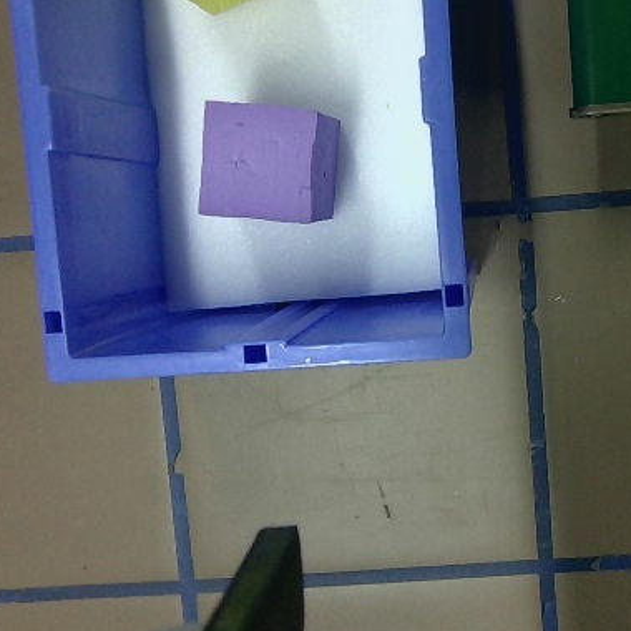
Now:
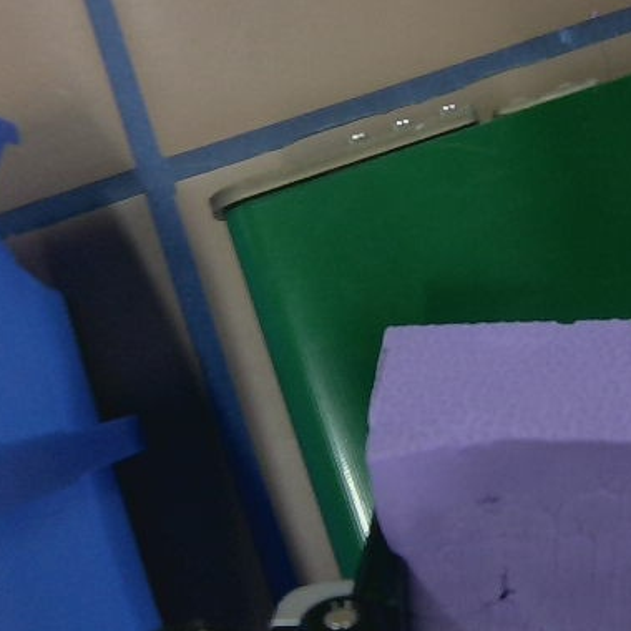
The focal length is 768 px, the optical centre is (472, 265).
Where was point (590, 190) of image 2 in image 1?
out of view
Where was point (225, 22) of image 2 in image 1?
out of view
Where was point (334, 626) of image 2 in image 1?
on the gripper
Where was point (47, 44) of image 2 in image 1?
out of view
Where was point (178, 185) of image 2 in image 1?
out of view
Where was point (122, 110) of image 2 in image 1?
out of view
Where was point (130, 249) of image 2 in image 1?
out of view
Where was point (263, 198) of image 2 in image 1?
out of view
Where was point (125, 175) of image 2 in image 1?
out of view
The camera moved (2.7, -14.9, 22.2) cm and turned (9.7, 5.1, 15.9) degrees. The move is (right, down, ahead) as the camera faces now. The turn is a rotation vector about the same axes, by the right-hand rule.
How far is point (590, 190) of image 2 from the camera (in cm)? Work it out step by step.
In image 1: out of view, so can't triangulate
Depth by eye ≈ 22.3 cm
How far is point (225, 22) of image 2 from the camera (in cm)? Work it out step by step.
In image 1: out of view, so can't triangulate
Depth by eye ≈ 29.2 cm
